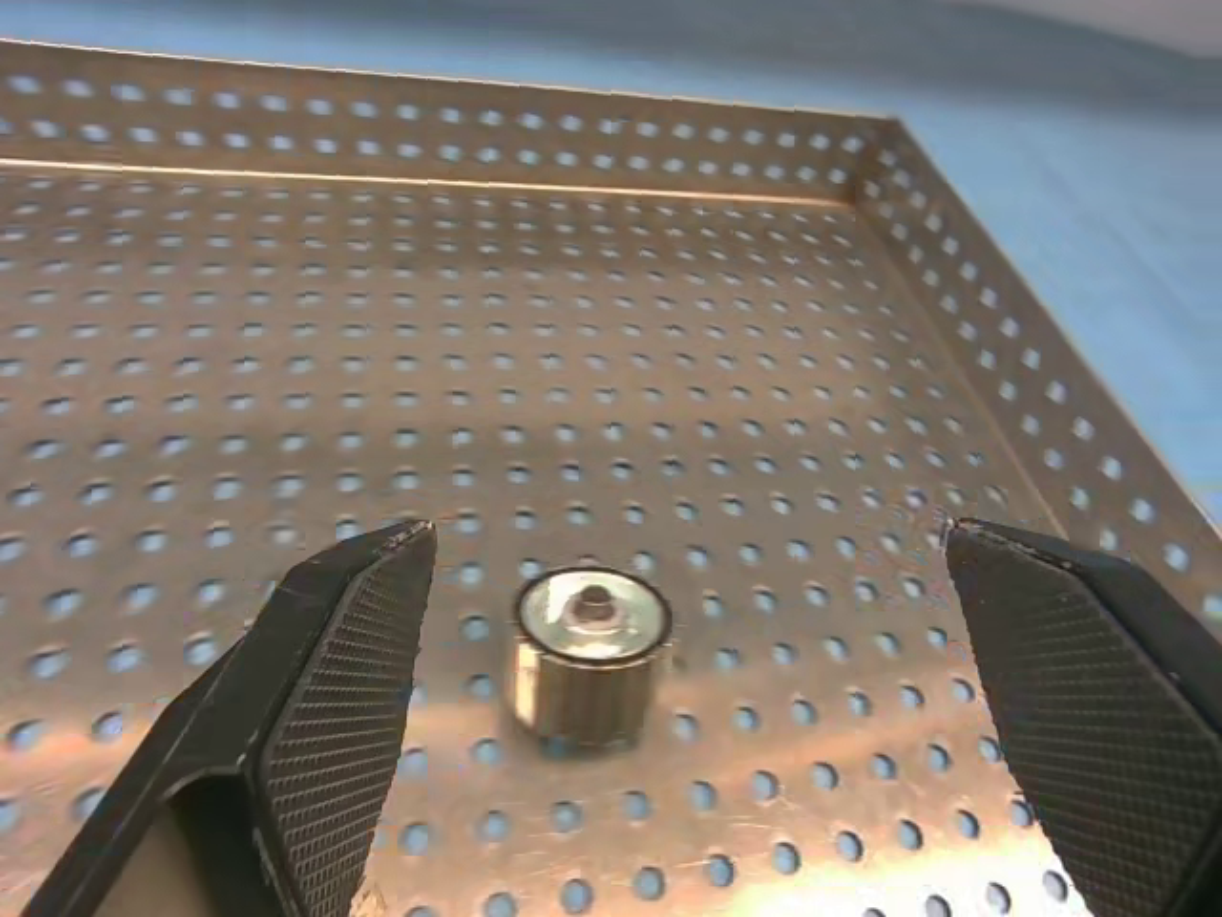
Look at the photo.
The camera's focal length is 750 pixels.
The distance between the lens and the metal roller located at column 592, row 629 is 0.16 m.
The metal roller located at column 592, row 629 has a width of 0.03 m.
